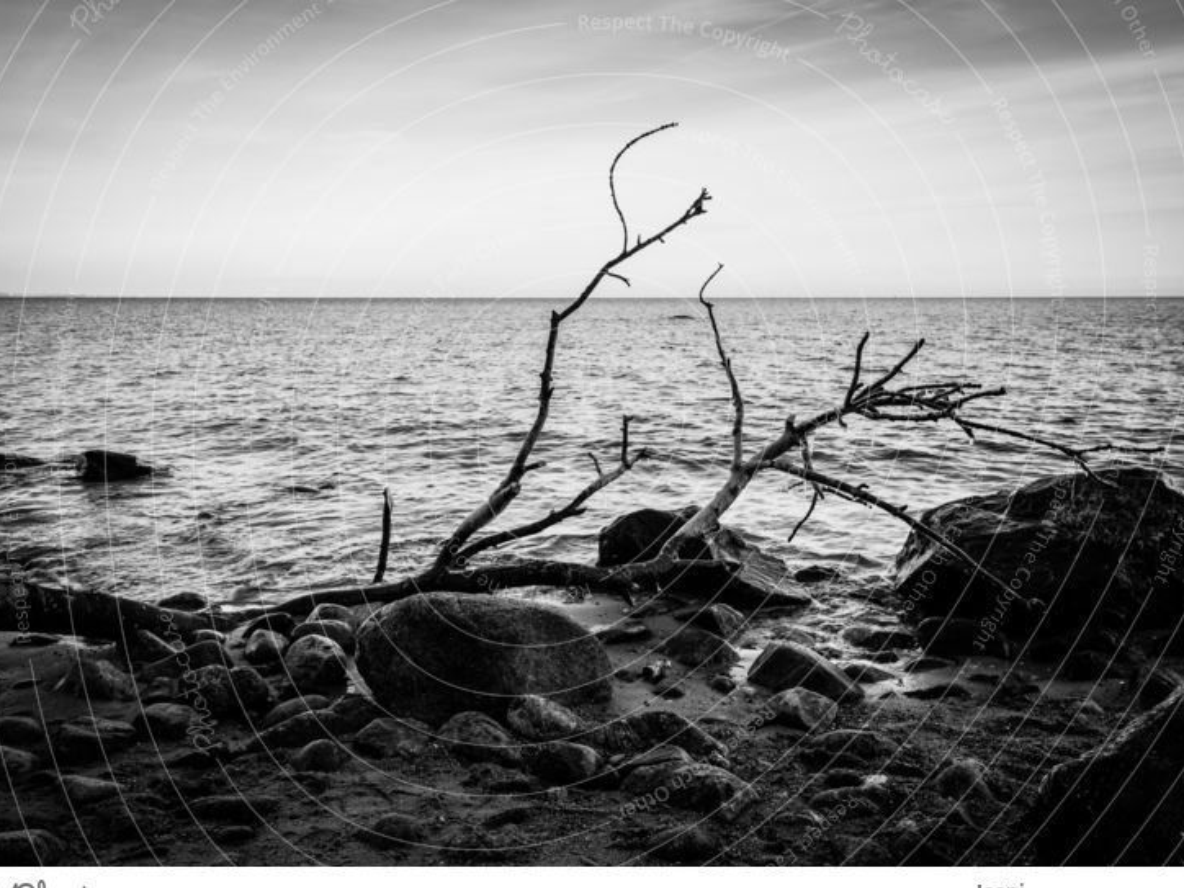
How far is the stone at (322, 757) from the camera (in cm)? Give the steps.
Edges: (291, 756), (348, 757)
Actual span: about 37.2 cm
Span in pixels = sqrt((348 - 291)^2 + (757 - 756)^2) = 57 px
Focal length: about 860 px
Depth = focal length * actual span / span in pixels = 860 * 37.2 / 57 = 561.3 cm
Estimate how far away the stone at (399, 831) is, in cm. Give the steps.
Edges: (365, 834), (425, 827)
Actual span: about 33.6 cm
Span in pixels = sqrt((425 - 365)^2 + (834 - 827)^2) = 60 px
Depth = focal length * actual span / span in pixels = 860 * 33.6 / 60 = 481.6 cm
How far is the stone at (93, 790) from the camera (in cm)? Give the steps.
Edges: (61, 789), (119, 789)
Actual span: about 34.3 cm
Span in pixels = 119 - 61 = 58 px
Depth = focal length * actual span / span in pixels = 860 * 34.3 / 58 = 508.6 cm
